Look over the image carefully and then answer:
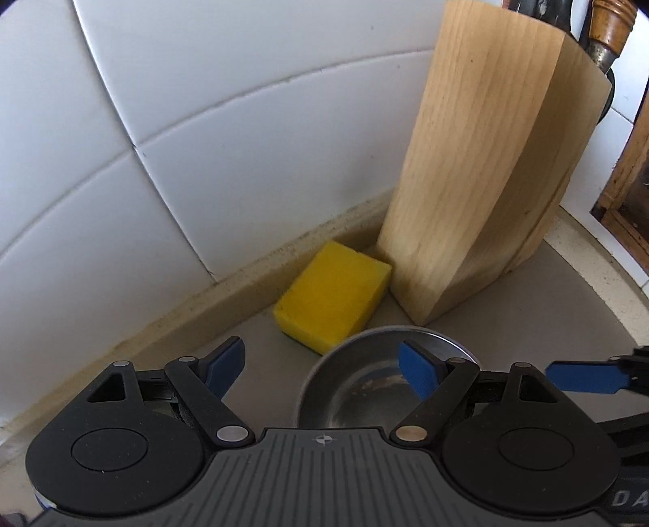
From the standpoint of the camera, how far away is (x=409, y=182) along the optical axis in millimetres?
184

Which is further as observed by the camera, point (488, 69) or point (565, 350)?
point (565, 350)

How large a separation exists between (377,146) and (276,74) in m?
0.105

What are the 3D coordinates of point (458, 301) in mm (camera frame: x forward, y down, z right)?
(224, 21, 109)

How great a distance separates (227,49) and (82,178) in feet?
0.317

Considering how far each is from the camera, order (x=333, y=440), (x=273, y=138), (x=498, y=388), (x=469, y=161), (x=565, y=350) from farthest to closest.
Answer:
(x=565, y=350), (x=273, y=138), (x=469, y=161), (x=498, y=388), (x=333, y=440)

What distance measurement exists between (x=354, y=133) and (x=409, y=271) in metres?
0.106

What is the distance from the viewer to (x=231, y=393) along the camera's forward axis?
0.695ft

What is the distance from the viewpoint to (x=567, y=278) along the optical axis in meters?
0.232

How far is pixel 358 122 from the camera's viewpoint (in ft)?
0.621

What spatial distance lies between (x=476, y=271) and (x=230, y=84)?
0.634 feet

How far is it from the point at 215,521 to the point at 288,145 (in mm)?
184

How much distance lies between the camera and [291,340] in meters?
0.233

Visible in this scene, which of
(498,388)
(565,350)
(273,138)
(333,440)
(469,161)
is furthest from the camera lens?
(565,350)

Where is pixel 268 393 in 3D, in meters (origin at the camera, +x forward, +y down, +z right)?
(0.211, 0.088, -0.040)

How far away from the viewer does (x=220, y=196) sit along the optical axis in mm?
173

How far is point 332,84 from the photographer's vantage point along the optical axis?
0.157m

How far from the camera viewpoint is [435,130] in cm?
14.8

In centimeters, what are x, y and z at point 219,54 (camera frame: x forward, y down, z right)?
(11.1, -10.6, -4.9)

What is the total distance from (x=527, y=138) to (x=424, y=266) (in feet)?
0.367

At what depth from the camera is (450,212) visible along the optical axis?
0.528 feet

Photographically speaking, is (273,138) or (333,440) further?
(273,138)

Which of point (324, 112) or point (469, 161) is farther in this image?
point (324, 112)
